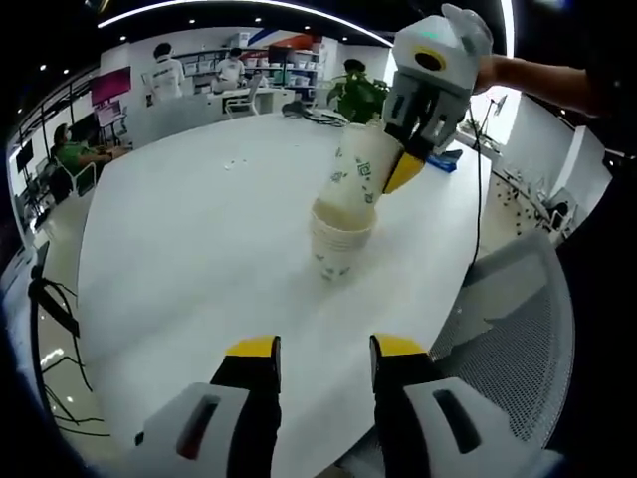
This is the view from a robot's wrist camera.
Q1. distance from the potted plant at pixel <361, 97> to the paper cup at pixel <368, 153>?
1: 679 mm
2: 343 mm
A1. 1: 679 mm

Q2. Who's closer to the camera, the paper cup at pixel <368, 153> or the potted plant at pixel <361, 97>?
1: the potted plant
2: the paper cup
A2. 2: the paper cup

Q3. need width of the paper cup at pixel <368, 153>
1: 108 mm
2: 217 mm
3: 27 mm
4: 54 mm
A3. 4: 54 mm

